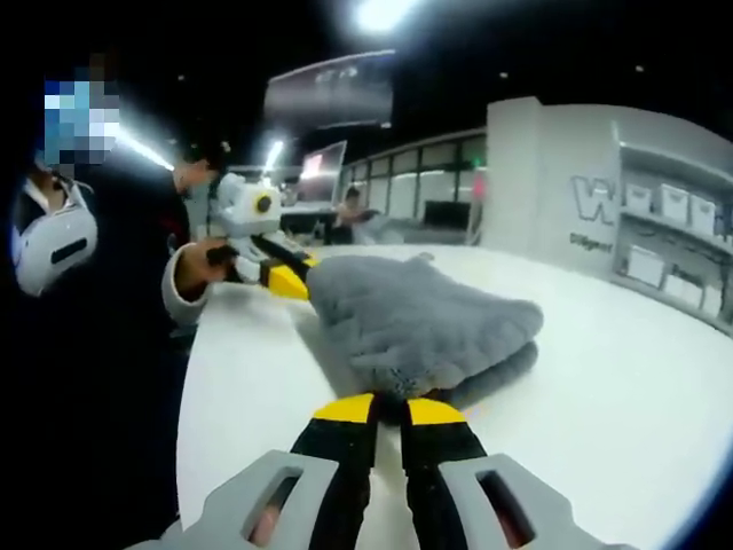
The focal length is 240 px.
Query: Report the depth value at point [337, 406]. Answer in metres.
Result: About 0.093 m from the camera.
Query: Report the depth value at point [502, 222]. Answer in metres.
Result: About 2.478 m from the camera.
Query: Report the depth value at point [331, 408]. Answer in metres.
Result: About 0.091 m from the camera.
Query: Report the depth value at point [435, 154]. Answer in metres.
Result: About 3.873 m from the camera.
Query: Report the depth value at point [545, 446]. Answer in metres.
Result: About 0.104 m from the camera.
Query: Report the depth value at point [553, 342]. Answer in metres.
Result: About 0.244 m from the camera.
Query: What's the z-distance of point [317, 356] from the camera? Answer in metres.
Result: Roughly 0.203 m from the viewpoint.
